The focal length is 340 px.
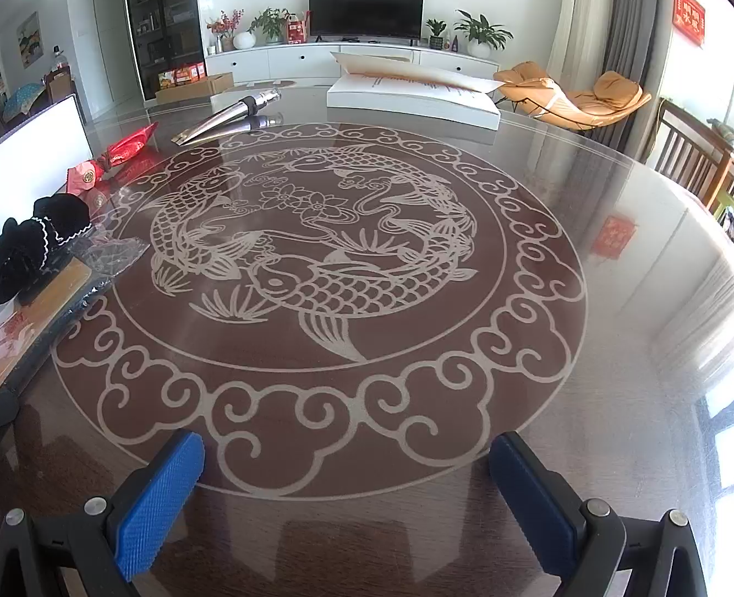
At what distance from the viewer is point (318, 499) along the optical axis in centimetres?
9.6

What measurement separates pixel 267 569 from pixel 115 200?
296 millimetres

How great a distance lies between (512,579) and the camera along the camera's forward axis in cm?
7.7

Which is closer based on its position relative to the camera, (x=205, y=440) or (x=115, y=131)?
(x=205, y=440)

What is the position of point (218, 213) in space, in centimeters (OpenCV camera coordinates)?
(-9.6, -5.8, 20.3)

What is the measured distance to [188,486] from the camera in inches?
3.33

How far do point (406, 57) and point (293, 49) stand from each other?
2.953ft

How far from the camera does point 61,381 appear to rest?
0.373 feet

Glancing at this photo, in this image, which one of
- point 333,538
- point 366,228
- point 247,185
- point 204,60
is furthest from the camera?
point 204,60

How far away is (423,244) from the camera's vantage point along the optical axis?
186 millimetres

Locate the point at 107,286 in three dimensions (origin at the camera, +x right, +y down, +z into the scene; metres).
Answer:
(-0.153, -0.012, 0.158)

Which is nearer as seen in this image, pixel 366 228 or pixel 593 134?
pixel 366 228

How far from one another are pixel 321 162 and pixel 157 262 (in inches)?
5.82

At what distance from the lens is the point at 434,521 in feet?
0.305

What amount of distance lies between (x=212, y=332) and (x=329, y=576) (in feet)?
0.364

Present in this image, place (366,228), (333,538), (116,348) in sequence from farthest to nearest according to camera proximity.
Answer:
(366,228)
(116,348)
(333,538)

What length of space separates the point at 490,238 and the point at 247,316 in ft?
0.479

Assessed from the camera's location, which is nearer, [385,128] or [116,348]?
[116,348]

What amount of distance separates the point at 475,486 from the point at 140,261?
209 millimetres

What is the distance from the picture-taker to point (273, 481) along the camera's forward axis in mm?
100

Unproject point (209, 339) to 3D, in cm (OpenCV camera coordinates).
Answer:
(-6.9, 1.7, 13.7)

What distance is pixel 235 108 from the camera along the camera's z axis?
327 mm

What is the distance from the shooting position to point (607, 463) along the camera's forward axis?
0.105 m
